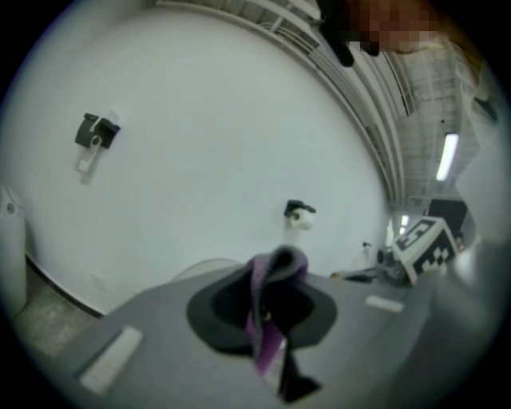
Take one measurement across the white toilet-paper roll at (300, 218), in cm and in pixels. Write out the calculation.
Actual span ≈ 12.2 cm
Endpoints: (291, 216), (313, 221)
Span in pixels = √((313 - 291)² + (221 - 216)²) = 23 px
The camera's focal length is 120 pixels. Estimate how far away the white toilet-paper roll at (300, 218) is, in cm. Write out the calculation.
Depth = focal length × actual span / span in pixels = 120 × 12.2 / 23 = 63.7 cm
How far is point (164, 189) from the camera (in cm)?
41.5
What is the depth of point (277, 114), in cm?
62.1
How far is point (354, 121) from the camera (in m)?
1.08
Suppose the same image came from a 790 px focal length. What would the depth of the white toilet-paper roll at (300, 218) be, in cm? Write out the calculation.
Depth = focal length × actual span / span in pixels = 790 × 12.2 / 23 = 419.0 cm
